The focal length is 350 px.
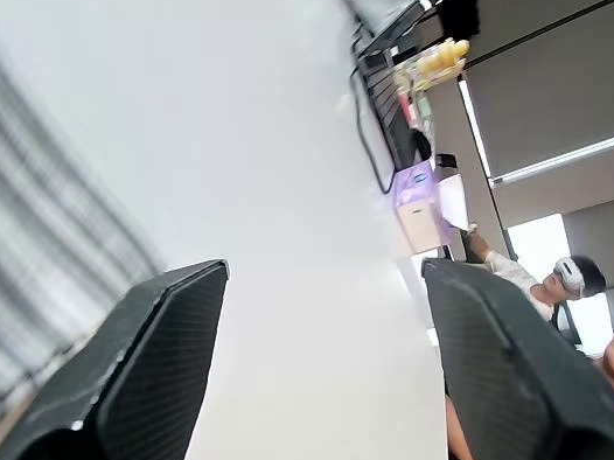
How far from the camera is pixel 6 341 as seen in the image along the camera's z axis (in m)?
0.109

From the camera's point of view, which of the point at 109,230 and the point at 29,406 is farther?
the point at 109,230

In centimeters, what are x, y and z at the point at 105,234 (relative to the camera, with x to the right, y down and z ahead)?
(-8.0, 0.2, 14.8)

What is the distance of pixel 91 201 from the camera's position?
0.481 feet

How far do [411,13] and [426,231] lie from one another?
14.58 inches

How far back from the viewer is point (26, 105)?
13.7cm

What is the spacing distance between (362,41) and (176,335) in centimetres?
71.8

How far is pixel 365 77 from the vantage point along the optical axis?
615 millimetres

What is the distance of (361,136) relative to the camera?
20.78 inches

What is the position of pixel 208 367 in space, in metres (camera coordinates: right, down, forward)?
(-0.025, 0.035, 0.089)

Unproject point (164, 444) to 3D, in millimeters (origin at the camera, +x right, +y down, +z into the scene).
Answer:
(-26, 40, 66)

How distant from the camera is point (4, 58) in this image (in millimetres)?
135

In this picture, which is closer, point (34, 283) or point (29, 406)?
point (29, 406)

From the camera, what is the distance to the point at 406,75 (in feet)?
3.251

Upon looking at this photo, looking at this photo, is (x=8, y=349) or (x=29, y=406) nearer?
(x=29, y=406)

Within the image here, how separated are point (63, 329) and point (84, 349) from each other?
0.077 m

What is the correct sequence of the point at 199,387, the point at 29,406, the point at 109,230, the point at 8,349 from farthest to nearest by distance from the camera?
the point at 109,230 > the point at 8,349 > the point at 199,387 > the point at 29,406

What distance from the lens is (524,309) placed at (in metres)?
0.062

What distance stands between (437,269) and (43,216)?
0.132 m

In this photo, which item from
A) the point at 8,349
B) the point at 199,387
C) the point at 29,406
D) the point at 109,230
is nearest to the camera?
the point at 29,406

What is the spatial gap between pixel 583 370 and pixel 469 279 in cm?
2.6

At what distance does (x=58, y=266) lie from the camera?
0.129 metres
